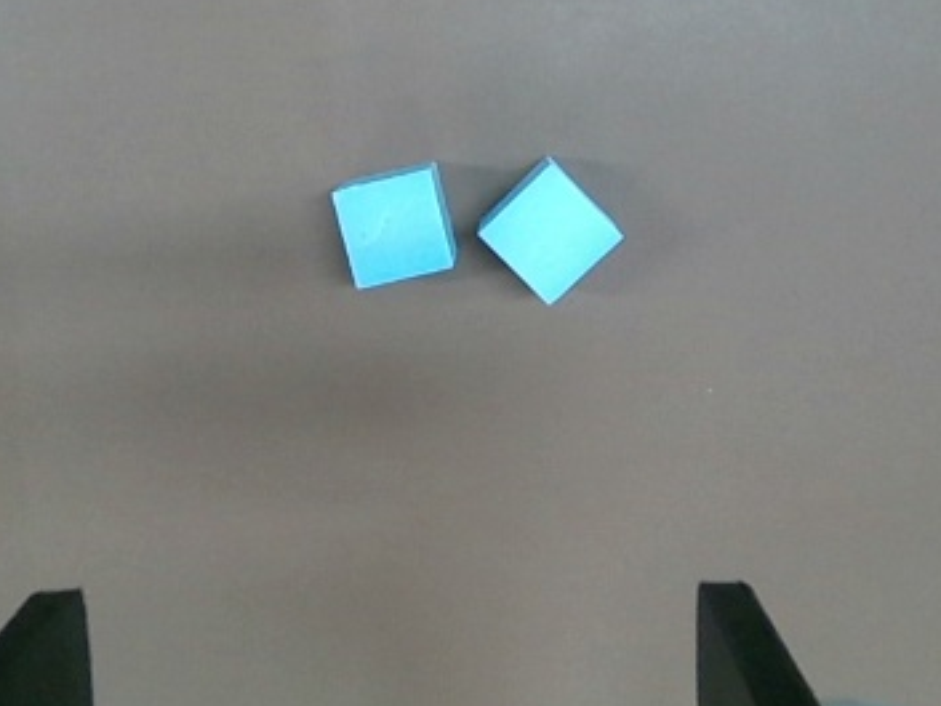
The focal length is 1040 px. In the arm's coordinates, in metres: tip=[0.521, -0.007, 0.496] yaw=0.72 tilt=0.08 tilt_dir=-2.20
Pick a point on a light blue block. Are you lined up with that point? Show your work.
Light blue block: pixel (547, 230)
Spot straight below the gripper: (498, 227)
Gap right in the image: about 0.029 m
Gap up in the image: about -0.002 m
Image right, in the arm's axes = (cos(yaw), sin(yaw)) = (cos(0.72), sin(0.72)) = (0.752, 0.659)
Image up, in the arm's axes = (-sin(yaw), cos(yaw)) = (-0.659, 0.752)
Move = gap right * image right + gap up * image up = 0.029 * (0.752, 0.659) + (-0.002) * (-0.659, 0.752) = (0.023, 0.018) m
Goal = tip + move = (0.521, -0.007) + (0.023, 0.018) = (0.544, 0.011) m
Distance to move = sqrt(0.023^2 + 0.018^2) = 0.029 m
Lined up (within 0.02 m)? 0.029 >= 0.02, so no
